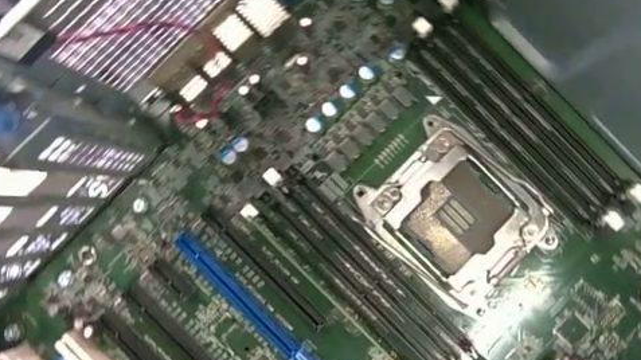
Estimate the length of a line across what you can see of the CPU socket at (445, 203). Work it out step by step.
True span ≈ 8.4 cm
Edge pixels: (403, 164), (514, 267)
Span in pixels = √((514 - 403)² + (267 - 164)²) = 151 px
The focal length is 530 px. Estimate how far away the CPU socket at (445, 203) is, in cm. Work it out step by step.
Distance from the camera = focal length × true span / span in pixels = 530 × 8.4 / 151 = 29.5 cm
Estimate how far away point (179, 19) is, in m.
0.249
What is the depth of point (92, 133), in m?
0.220
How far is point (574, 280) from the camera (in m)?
0.300
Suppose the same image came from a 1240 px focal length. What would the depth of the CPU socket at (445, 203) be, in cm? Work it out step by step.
Distance from the camera = focal length × true span / span in pixels = 1240 × 8.4 / 151 = 69.0 cm
